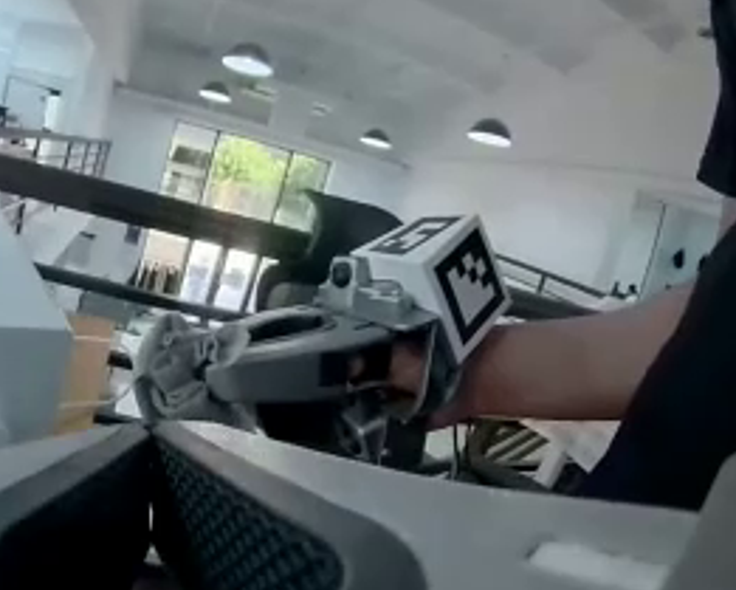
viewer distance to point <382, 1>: 4.28 m
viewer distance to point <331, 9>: 4.41 m
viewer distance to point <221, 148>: 5.50 m
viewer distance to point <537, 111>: 6.30 m
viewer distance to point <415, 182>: 7.35 m
